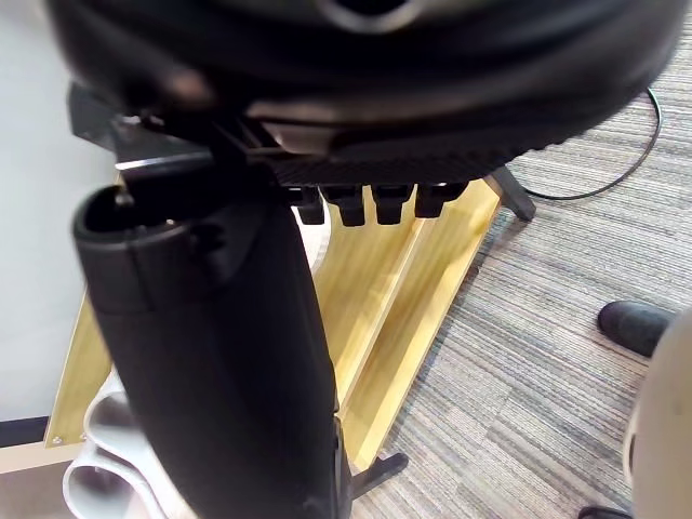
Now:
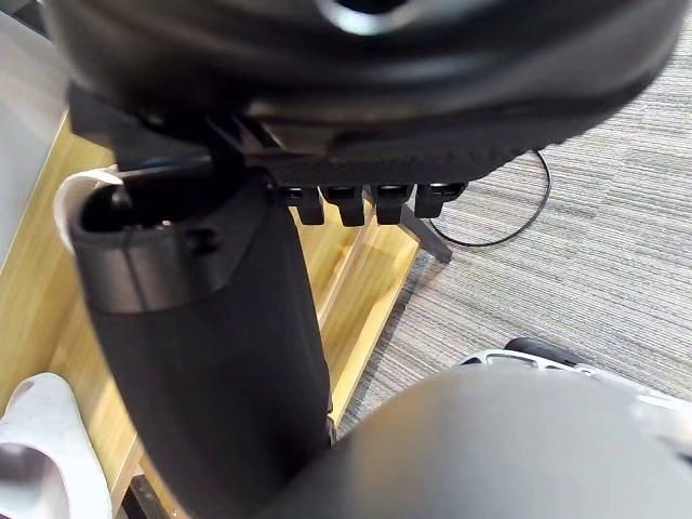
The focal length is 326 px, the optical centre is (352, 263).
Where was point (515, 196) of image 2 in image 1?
[615, 138]
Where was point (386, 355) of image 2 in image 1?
[457, 321]
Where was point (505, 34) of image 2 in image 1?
on the gripper
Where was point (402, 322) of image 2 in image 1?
[475, 287]
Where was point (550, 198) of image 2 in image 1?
[660, 138]
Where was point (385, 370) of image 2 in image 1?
[456, 336]
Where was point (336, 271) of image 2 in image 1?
[415, 229]
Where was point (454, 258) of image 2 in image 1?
[538, 215]
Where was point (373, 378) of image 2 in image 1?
[443, 345]
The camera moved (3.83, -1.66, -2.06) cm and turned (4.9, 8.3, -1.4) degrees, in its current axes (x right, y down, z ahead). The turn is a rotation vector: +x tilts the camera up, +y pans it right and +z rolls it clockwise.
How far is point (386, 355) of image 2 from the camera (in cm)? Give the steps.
Same point in image 1: (457, 321)
Lens distortion: small
Without the rotation = (457, 321) rotated by (-4.9, -8.3, 1.4) degrees = (407, 350)
Shift in x = 407 - 386 = 21 px
Pixels from centre = 407 - 352 = 55 px
Depth = (focal length * move right - pixels from centre * move ahead) / shift = (326 * 3.83 - 55 * (-2.06)) / 21 = (1248.58 - (-113.3)) / 21 = 1361.88 / 21 = 64.9 cm
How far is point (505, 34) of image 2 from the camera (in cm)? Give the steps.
Same point in image 1: it moves with the camera, so can't triangulate
Depth ~ 4.1 cm
